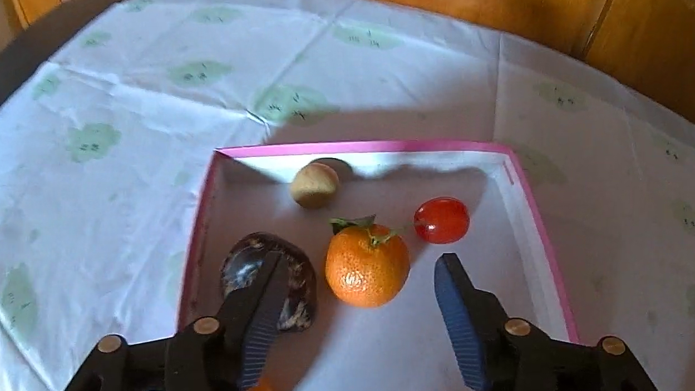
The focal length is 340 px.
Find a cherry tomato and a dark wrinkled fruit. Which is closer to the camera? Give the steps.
Cherry tomato: at (441, 219), depth ≈ 18.2 cm
Dark wrinkled fruit: at (244, 262), depth ≈ 14.8 cm
Comparison: 14.8 < 18.2
Closer: dark wrinkled fruit
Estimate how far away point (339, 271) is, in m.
0.15
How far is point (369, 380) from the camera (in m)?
0.15
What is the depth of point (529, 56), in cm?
34.4
